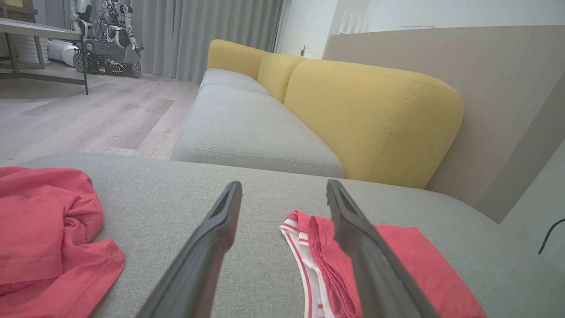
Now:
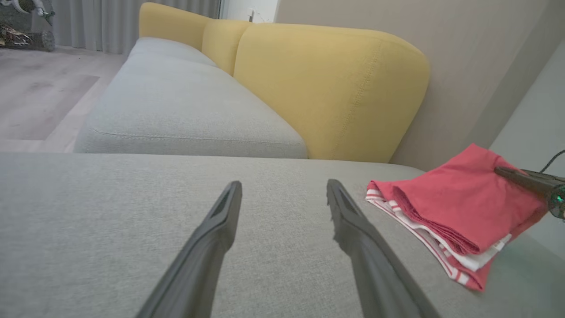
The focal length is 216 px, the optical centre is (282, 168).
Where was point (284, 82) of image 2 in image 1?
[329, 112]
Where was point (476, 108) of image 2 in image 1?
[511, 143]
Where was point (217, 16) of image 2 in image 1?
[272, 49]
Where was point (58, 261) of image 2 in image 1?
[194, 218]
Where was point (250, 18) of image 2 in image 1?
[302, 52]
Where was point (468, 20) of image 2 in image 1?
[502, 61]
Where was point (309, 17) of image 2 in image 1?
[355, 53]
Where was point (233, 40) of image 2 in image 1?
[286, 73]
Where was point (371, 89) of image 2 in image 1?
[404, 123]
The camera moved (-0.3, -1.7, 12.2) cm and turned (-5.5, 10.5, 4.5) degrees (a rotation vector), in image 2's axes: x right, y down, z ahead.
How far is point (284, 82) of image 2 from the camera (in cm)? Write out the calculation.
In image 1: (329, 112)
Lens distortion: small
Without the rotation = (329, 112) rotated by (5.5, -10.5, -4.5) degrees = (284, 89)
Shift in y = 89 − 82 = 7 px, too small to triangulate
Depth by eye ≈ 85.0 cm
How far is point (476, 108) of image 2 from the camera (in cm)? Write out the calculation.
In image 1: (511, 143)
Lens distortion: too large to triangulate
Depth by eye ≈ 58.9 cm
